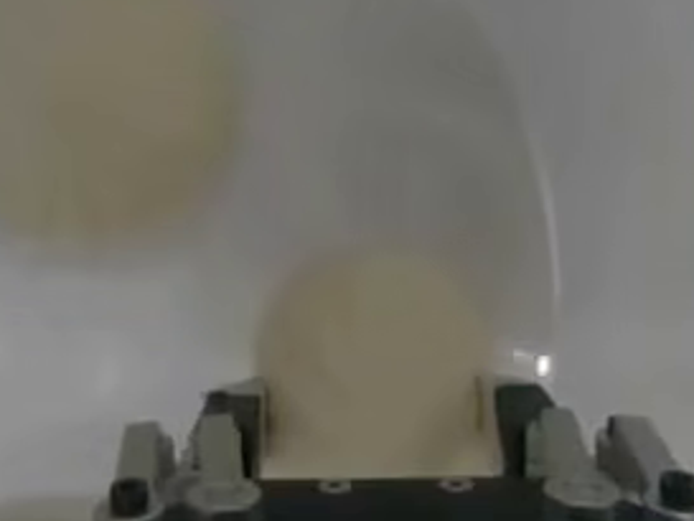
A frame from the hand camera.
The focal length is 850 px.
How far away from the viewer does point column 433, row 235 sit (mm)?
277 mm
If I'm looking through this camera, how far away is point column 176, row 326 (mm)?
265 mm
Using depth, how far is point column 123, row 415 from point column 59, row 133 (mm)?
89 mm
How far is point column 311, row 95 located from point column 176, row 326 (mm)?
84 mm
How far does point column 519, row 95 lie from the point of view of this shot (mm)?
274 mm
